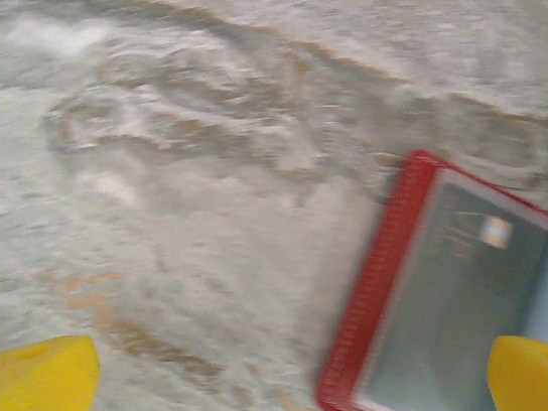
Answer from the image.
For the spot at 178,60 and the spot at 362,383, whose distance to the camera is larger?
Options: the spot at 362,383 | the spot at 178,60
Answer: the spot at 178,60
Find the distance between the spot at 533,200 and the camera.
Options: 0.283 m | 0.163 m | 0.851 m | 0.490 m
Answer: 0.163 m
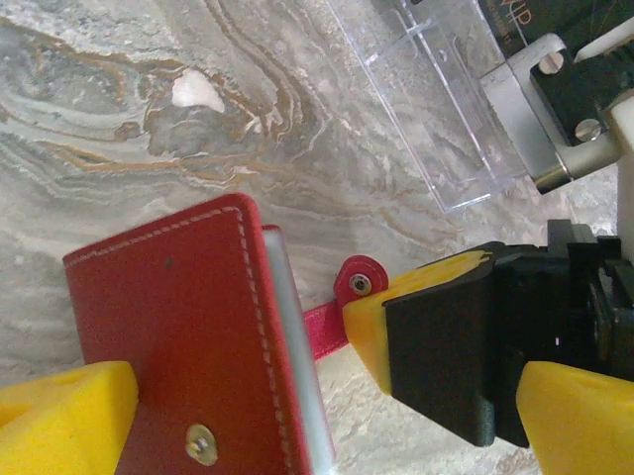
For the spot at 453,412 and the spot at 196,93, whose distance to the camera is larger?
Options: the spot at 453,412 | the spot at 196,93
Answer: the spot at 196,93
Find the distance between the spot at 315,169 and the camera.
Options: 0.188 m | 0.339 m | 0.104 m
Answer: 0.188 m
